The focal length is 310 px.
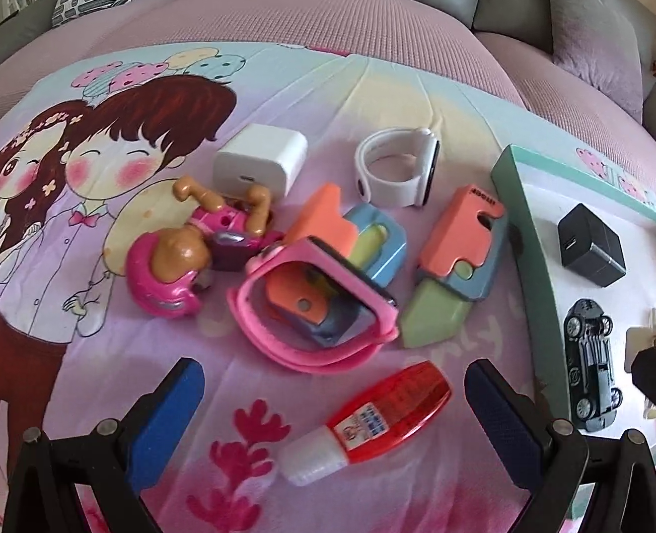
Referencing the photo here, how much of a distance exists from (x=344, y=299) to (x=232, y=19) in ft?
1.48

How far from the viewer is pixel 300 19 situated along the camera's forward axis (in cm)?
33.9

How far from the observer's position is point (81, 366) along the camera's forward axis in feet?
0.37

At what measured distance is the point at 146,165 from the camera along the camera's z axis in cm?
17.1

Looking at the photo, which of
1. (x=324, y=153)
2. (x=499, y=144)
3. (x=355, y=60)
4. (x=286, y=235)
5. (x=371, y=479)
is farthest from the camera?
(x=355, y=60)

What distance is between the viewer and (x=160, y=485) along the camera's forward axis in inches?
3.70

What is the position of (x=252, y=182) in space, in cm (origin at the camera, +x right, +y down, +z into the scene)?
(-3.8, -4.3, 14.9)

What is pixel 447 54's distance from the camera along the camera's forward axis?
34.6 centimetres

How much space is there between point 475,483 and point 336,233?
0.458 feet

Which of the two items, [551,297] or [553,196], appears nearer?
[551,297]

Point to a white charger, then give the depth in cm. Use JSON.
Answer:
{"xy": [261, 163], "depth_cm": 14.2}

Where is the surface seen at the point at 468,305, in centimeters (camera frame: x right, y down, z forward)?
(7.0, 1.9, 14.2)

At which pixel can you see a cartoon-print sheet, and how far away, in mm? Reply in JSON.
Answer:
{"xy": [82, 239], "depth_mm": 145}

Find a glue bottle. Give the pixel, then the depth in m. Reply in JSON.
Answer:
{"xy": [374, 423], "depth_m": 0.105}

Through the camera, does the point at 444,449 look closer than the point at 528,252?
Yes

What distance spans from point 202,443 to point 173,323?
0.06 metres

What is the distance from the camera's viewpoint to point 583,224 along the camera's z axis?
0.505 feet

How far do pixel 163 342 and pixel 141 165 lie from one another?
4.80 inches

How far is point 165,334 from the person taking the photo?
0.13 m

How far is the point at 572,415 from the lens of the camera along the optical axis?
0.11m
